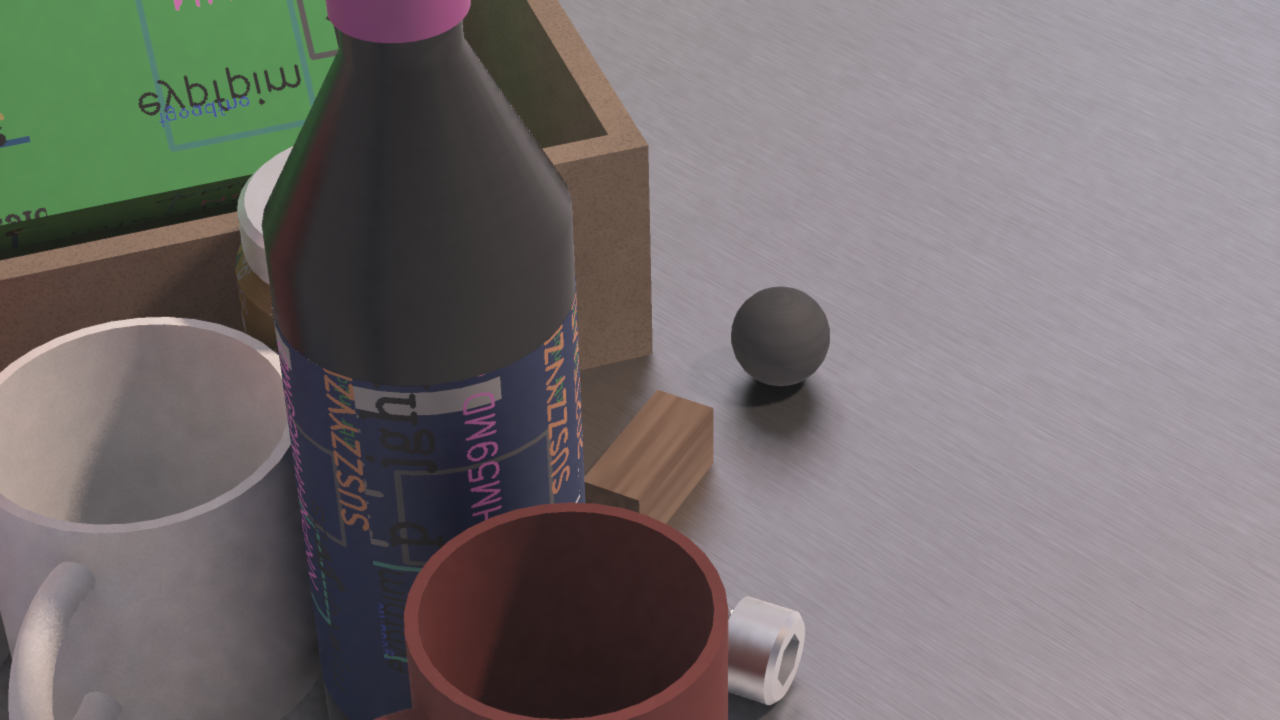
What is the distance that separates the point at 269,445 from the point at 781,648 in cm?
14.4

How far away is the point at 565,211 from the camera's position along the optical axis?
1.864ft

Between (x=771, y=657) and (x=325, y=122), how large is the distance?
0.19 meters

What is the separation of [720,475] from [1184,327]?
155 mm

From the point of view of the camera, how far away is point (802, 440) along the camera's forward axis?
0.74 metres

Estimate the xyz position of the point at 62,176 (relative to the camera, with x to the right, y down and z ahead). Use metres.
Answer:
(-0.167, -0.053, 0.750)

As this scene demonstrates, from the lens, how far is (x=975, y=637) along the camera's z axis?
2.227 ft

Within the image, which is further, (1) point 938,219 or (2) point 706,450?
(1) point 938,219

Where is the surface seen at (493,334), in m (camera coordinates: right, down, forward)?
(-0.032, -0.005, 0.557)

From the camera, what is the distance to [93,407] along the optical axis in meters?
0.67

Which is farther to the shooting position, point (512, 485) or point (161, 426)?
point (161, 426)

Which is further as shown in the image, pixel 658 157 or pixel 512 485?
pixel 658 157

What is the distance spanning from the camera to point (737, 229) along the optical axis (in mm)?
824

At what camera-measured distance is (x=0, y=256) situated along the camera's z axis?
2.675 ft

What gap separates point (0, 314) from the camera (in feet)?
2.27

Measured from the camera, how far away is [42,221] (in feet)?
2.50

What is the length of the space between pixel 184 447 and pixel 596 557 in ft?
0.50
